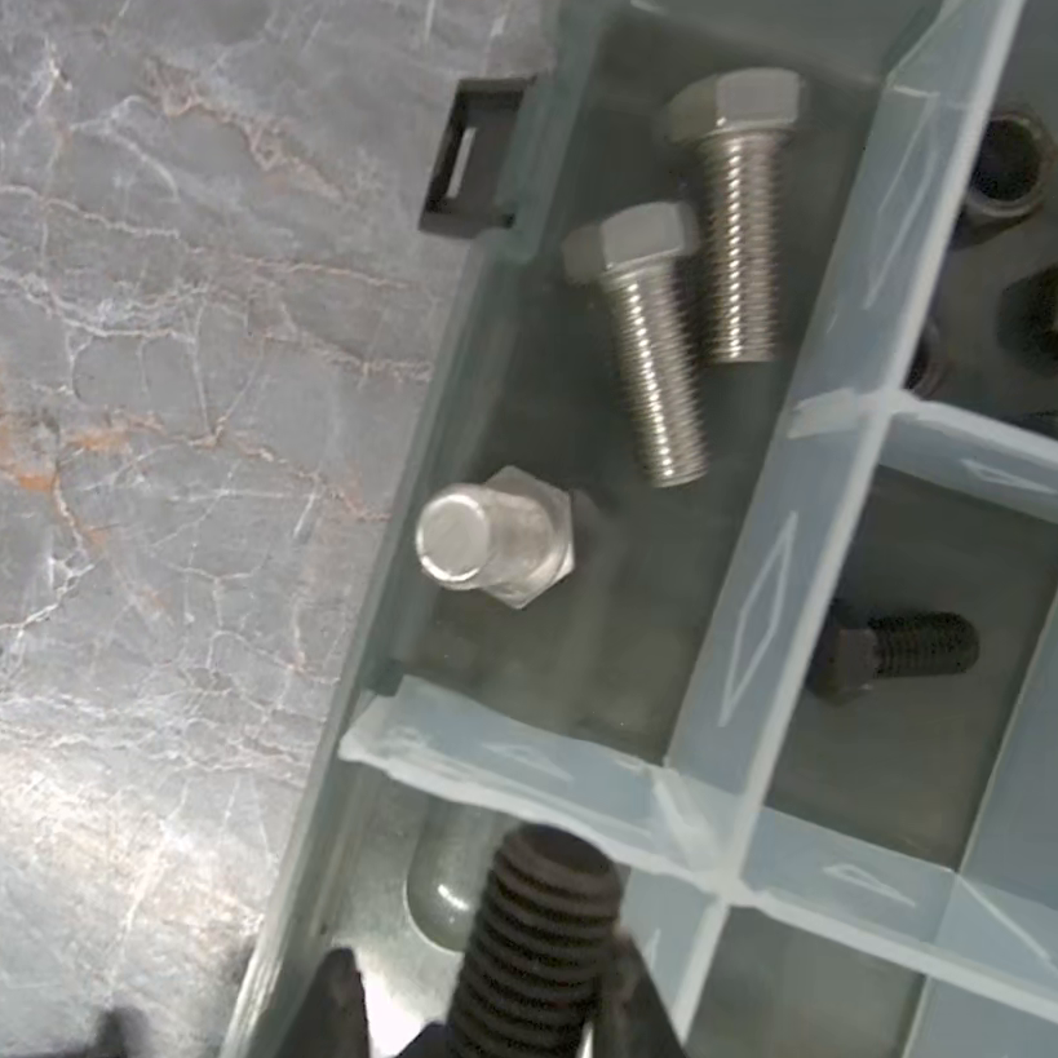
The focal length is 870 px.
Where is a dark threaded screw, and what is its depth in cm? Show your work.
Location: (526, 988)
Edges: (457, 980), (589, 1017)
Apparent size = √((589 − 457)² + (1017 − 980)²) = 137 px
True size ≈ 1.3 cm
Distance from the camera = focal length × true size / apparent size = 870 × 1.3 / 137 = 8.3 cm
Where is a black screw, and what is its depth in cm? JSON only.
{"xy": [904, 643], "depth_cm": 16.8}
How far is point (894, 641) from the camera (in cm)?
16.8
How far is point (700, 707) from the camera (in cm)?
16.7
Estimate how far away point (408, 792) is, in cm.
18.8
